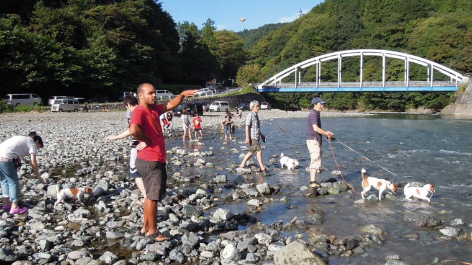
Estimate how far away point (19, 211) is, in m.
6.070
